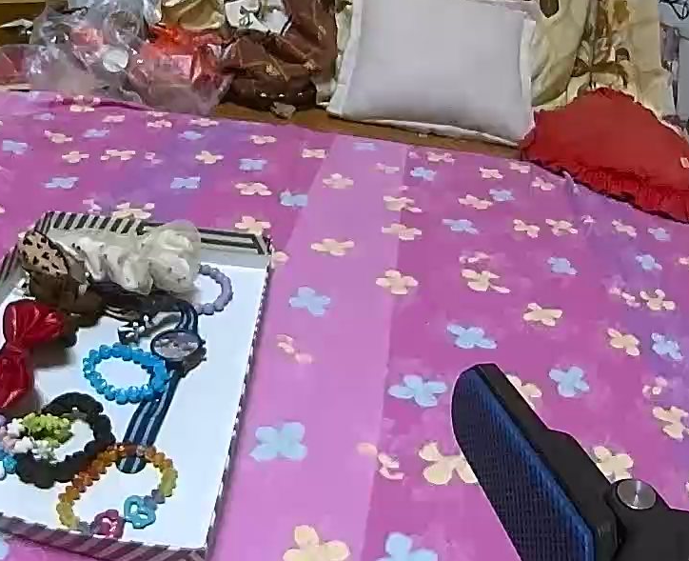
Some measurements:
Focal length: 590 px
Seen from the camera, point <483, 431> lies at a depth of 10.8 centimeters.
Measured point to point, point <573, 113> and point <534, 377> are 71.1 centimeters apart.
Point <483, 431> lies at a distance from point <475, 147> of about 102.9 centimeters.
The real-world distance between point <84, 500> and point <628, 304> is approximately 55.6 centimeters.
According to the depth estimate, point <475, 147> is 107.4 centimeters from the camera.
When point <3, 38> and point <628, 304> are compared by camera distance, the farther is point <3, 38>.
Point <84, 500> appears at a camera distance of 31.1 centimeters.
